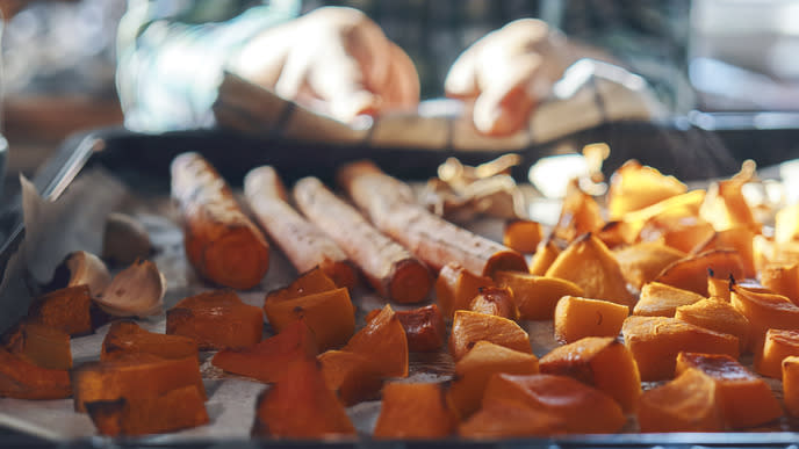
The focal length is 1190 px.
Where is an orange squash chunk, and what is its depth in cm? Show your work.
Location: (559, 400)
Edges: (489, 381), (625, 420)
Apparent span = √((625 - 489)² + (420 - 381)²) = 141 px
Physical span ≈ 4.8 cm
Depth = focal length × physical span / apparent span = 1190 × 4.8 / 141 = 40.5 cm
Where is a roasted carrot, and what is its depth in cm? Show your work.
Location: (423, 224)
Edges: (337, 175), (527, 270)
Apparent span = √((527 - 337)² + (270 - 175)²) = 212 px
Physical span ≈ 10.5 cm
Depth = focal length × physical span / apparent span = 1190 × 10.5 / 212 = 58.9 cm
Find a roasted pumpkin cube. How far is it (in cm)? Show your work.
Location: (670, 342)
Edges: (626, 344), (738, 342)
Apparent span = √((738 - 626)² + (344 - 342)²) = 112 px
Physical span ≈ 4.2 cm
Depth = focal length × physical span / apparent span = 1190 × 4.2 / 112 = 44.6 cm
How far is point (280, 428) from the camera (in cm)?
39.8
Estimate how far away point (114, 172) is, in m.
0.700
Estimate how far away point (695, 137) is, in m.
0.714
